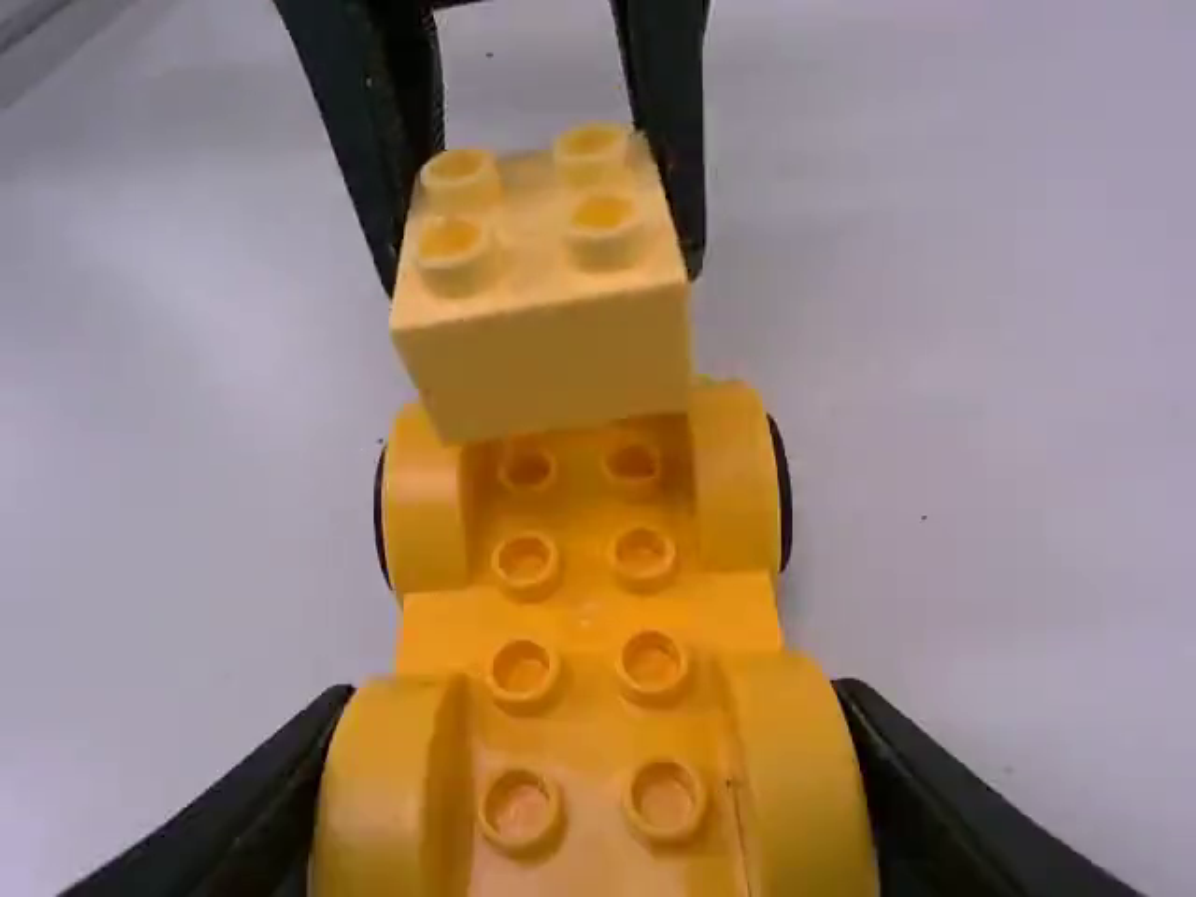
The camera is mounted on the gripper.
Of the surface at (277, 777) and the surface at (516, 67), the surface at (277, 777) is higher.
